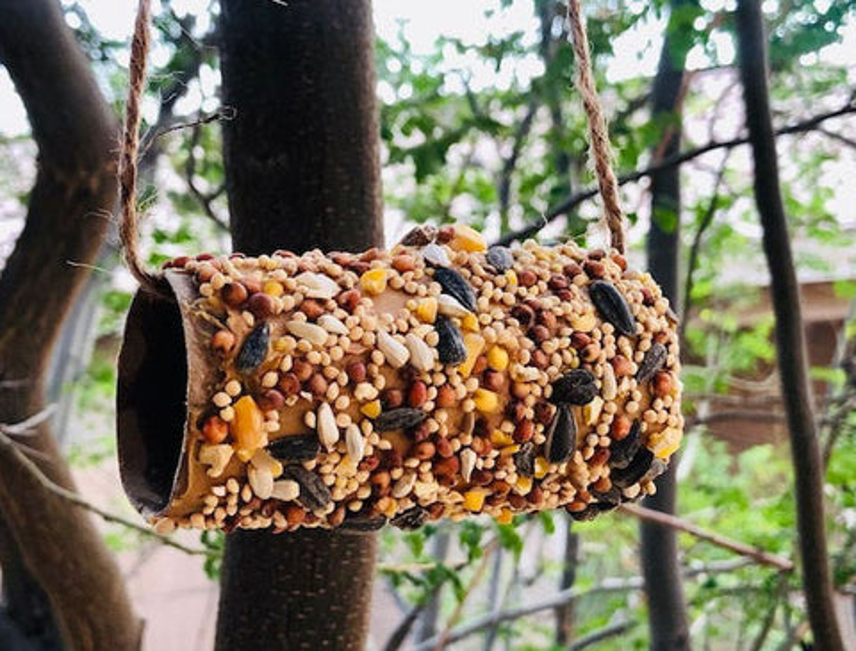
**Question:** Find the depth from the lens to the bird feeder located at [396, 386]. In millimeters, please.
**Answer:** Approximately 280mm

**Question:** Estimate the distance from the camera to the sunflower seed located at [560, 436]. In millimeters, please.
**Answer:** Approximately 296mm

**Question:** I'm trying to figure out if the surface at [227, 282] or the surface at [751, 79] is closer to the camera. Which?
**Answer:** The surface at [227, 282]

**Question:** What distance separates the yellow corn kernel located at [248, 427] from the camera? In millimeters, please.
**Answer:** Approximately 267mm

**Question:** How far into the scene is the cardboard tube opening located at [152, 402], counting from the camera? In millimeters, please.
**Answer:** Approximately 290mm

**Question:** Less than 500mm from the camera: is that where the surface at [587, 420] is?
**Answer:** Yes

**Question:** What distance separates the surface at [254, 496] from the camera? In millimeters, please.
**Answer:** Approximately 278mm

